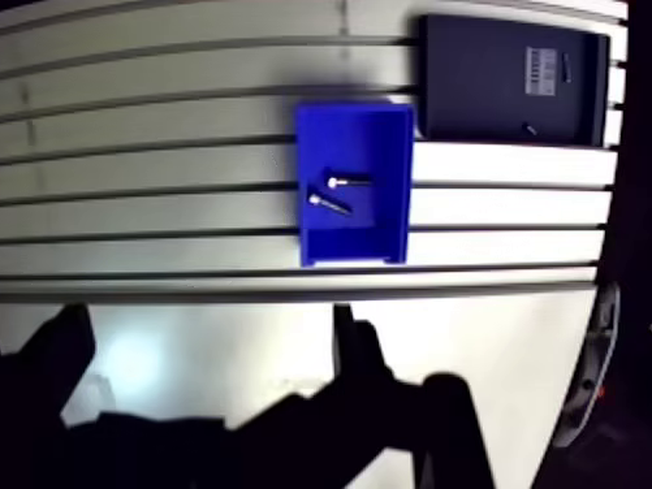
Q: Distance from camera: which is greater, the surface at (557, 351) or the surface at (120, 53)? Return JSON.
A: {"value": "surface at (557, 351)"}
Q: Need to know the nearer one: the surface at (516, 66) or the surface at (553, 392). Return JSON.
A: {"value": "surface at (516, 66)"}
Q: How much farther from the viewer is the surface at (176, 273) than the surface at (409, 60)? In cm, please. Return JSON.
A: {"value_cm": 8.1}
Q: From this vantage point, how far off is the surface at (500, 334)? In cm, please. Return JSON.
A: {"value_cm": 59.1}
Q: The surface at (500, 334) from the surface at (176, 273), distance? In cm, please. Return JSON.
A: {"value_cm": 39.9}
